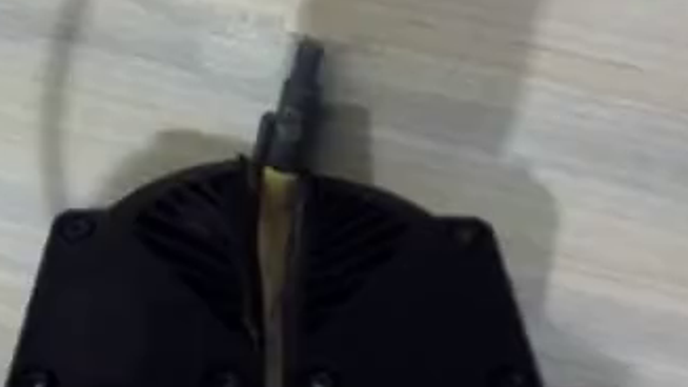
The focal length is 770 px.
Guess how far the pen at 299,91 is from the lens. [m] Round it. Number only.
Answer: 0.20
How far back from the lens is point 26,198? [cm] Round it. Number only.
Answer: 22
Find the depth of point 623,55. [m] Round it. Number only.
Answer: 0.20
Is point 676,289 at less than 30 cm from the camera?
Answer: yes
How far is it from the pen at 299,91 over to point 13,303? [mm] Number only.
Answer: 112
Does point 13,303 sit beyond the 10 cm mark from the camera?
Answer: yes
